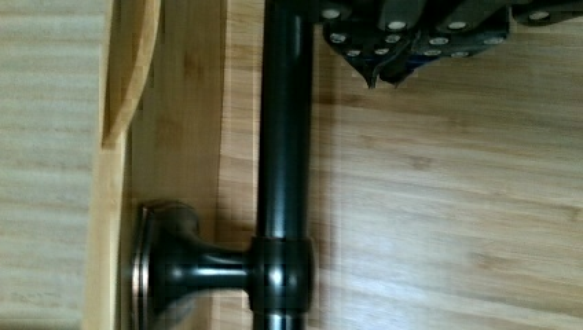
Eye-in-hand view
(1) Which is more close to camera, pixel (403, 245) or pixel (150, 256)?
A) pixel (150, 256)
B) pixel (403, 245)
Solution: A
(2) Estimate the camera's range to the long black bar handle at (283, 138).
A) 30 cm
B) 17 cm
Solution: B
(3) If you measured from the camera, would pixel (517, 310) or pixel (248, 253) be closer?
A) pixel (248, 253)
B) pixel (517, 310)
Solution: A
(4) For pixel (17, 87) and pixel (161, 285), whose distance to the camera is larger?
A) pixel (17, 87)
B) pixel (161, 285)
Solution: A
